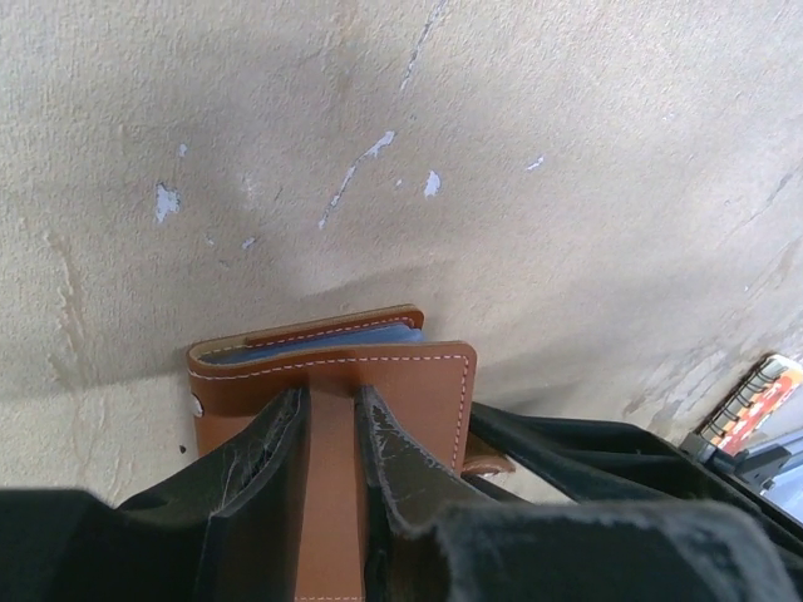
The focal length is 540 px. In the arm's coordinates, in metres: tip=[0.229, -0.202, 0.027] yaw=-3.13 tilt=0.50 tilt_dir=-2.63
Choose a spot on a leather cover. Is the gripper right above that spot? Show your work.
Leather cover: at (422, 373)
Where the gripper would land: (330, 397)
Offset right in the picture ≈ 0.025 m
Offset up in the picture ≈ 0.004 m
Picture right, in the arm's axes = (cos(yaw), sin(yaw)) = (cos(-3.13), sin(-3.13)) = (-1.000, -0.012)
Picture up, in the arm's axes = (-sin(yaw), cos(yaw)) = (0.012, -1.000)
Move = offset right * picture right + offset up * picture up = 0.025 * (-1.000, -0.012) + 0.004 * (0.012, -1.000) = (-0.025, -0.004) m
New position = tip + move = (0.229, -0.202) + (-0.025, -0.004) = (0.204, -0.206) m
Length of the move = sqrt((-0.025)^2 + (-0.004)^2) = 0.025 m
Lined up (within 0.02 m)? 0.025 >= 0.02, so no
